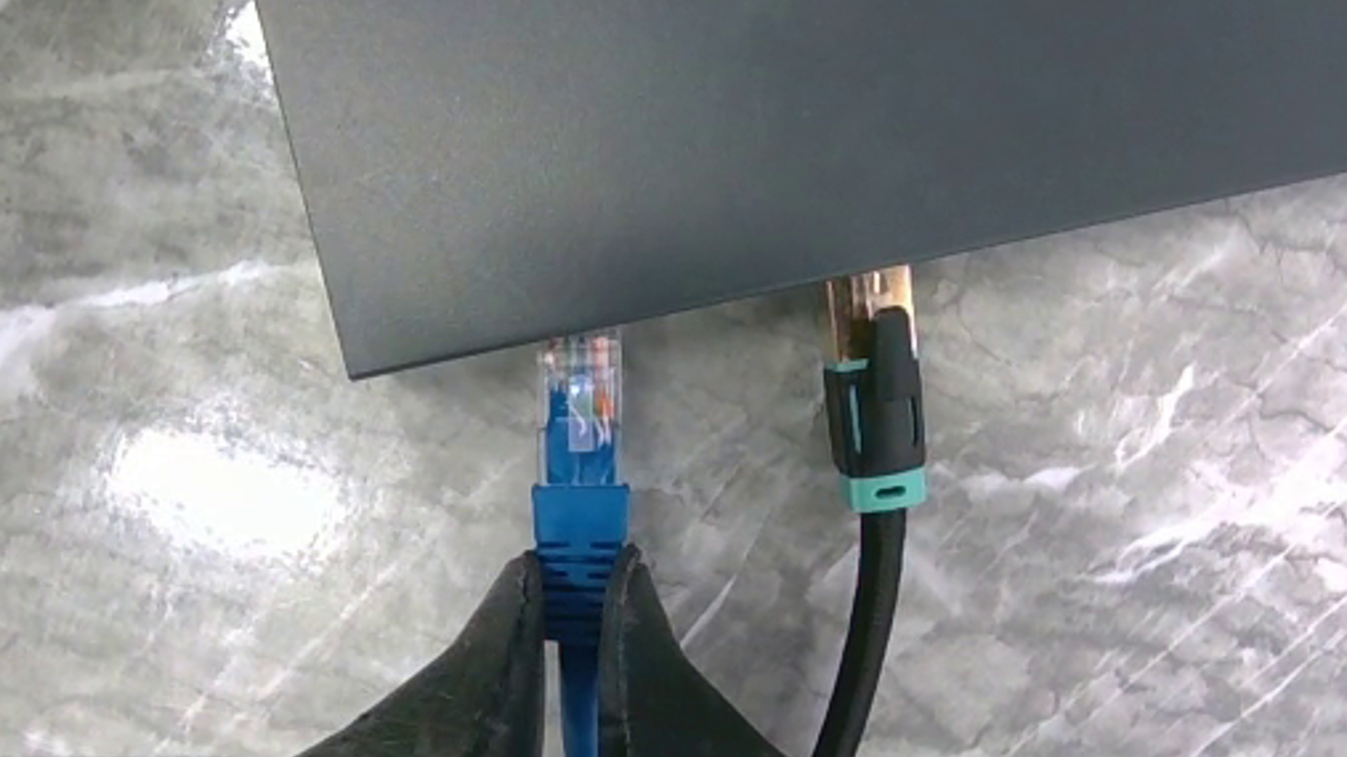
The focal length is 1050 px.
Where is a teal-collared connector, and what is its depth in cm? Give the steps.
Position in the image: (875, 418)
Edges: (868, 326), (883, 511)
Size in the image = sqrt((883 - 868)**2 + (511 - 326)**2) = 186 px
Actual size ~ 2.6 cm
Depth = focal length * actual size / size in the image = 1050 * 2.6 / 186 = 14.7 cm
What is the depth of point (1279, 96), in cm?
13.2
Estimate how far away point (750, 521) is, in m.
0.17
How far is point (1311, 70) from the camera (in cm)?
13.2
